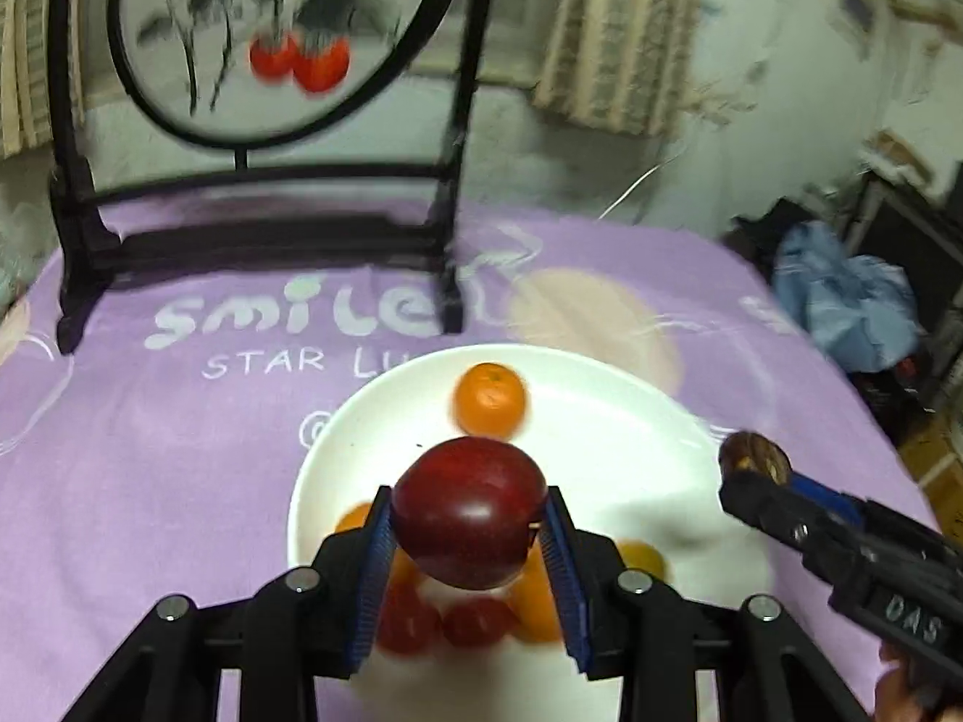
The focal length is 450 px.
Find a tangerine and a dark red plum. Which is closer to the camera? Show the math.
Tangerine: at (490, 400), depth ~ 24.8 cm
Dark red plum: at (467, 507), depth ~ 10.5 cm
Depths: 10.5 < 24.8
Closer to the camera: dark red plum
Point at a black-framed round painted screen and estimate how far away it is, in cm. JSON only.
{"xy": [272, 32], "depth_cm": 20.9}
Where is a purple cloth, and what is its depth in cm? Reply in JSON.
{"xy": [105, 474], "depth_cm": 19.6}
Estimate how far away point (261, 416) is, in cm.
25.1
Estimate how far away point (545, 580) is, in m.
0.174
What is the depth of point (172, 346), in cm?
27.6
